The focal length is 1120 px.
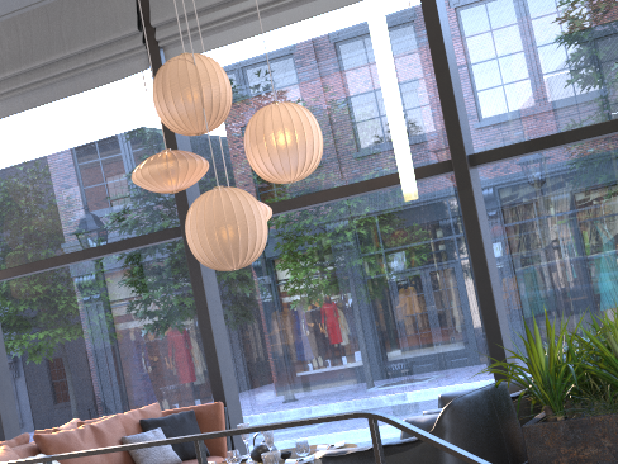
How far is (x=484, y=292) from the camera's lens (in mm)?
7134

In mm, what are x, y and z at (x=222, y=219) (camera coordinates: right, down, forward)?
(-480, -65, 6200)

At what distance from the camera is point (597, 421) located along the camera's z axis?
16.6ft

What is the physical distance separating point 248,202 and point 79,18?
9.49ft

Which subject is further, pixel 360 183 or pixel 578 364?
pixel 360 183

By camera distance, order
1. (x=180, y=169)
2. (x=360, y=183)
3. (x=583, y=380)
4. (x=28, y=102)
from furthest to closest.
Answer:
(x=28, y=102) > (x=360, y=183) > (x=180, y=169) > (x=583, y=380)

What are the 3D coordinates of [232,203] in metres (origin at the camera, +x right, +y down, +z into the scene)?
(-0.43, -0.16, 6.24)

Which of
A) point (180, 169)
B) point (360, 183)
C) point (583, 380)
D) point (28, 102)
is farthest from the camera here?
point (28, 102)

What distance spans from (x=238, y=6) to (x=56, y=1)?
5.21 feet

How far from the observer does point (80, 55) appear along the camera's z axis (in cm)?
842

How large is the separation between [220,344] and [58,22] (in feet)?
8.94

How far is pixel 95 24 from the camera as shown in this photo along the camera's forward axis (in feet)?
27.3

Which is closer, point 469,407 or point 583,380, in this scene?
point 469,407

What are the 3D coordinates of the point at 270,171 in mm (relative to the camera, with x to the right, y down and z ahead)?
(-226, -347, 6549)

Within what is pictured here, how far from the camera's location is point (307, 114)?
6586 mm

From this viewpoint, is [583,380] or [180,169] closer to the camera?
[583,380]

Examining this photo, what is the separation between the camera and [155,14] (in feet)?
26.5

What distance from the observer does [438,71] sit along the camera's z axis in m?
7.24

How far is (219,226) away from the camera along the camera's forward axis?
620 cm

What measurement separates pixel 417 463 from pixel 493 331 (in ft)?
7.26

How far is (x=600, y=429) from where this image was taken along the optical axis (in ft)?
16.5

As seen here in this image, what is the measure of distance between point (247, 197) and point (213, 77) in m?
0.73

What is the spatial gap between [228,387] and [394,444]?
309cm
